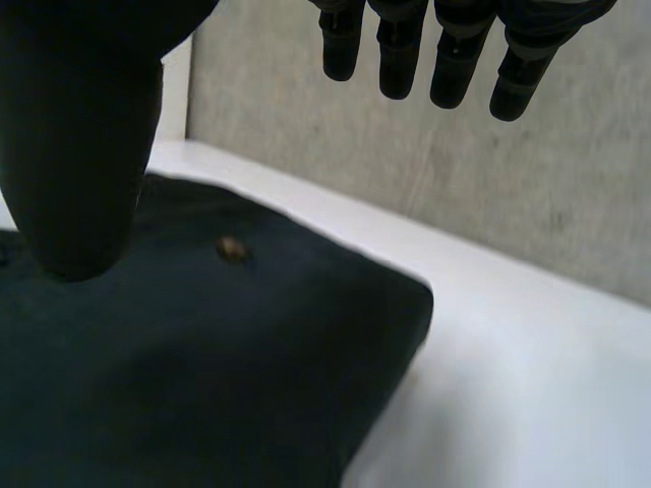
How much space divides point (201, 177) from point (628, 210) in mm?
593

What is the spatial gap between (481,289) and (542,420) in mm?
197

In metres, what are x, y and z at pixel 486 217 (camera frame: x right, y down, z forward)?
(0.243, -0.035, 0.589)

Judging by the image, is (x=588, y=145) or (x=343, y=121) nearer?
(x=588, y=145)

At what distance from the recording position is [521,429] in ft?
0.814

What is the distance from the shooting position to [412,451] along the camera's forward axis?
0.710ft

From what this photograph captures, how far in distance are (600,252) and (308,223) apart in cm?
38.2

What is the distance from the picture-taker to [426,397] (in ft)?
0.851

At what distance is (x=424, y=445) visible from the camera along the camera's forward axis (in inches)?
8.73

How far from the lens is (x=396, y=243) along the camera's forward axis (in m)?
0.532

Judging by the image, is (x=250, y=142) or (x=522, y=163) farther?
(x=250, y=142)

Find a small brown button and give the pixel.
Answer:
[232, 247]

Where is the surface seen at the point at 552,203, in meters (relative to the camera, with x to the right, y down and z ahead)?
(0.311, -0.050, 0.536)

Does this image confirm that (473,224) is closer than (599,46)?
No

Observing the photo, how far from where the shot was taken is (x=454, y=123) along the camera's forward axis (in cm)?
59.1

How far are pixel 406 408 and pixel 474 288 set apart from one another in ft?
0.760

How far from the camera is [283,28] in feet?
2.400

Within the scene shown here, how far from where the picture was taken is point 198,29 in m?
0.863
